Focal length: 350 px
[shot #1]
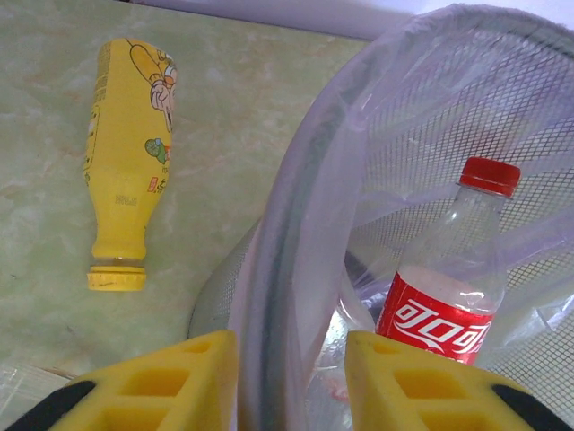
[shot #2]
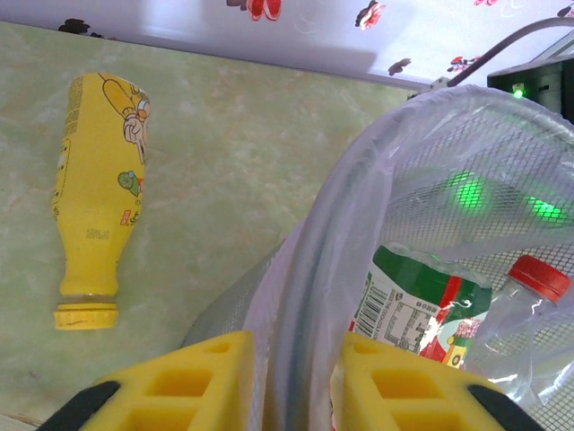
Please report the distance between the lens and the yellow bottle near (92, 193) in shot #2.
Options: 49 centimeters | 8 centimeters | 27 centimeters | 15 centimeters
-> 27 centimeters
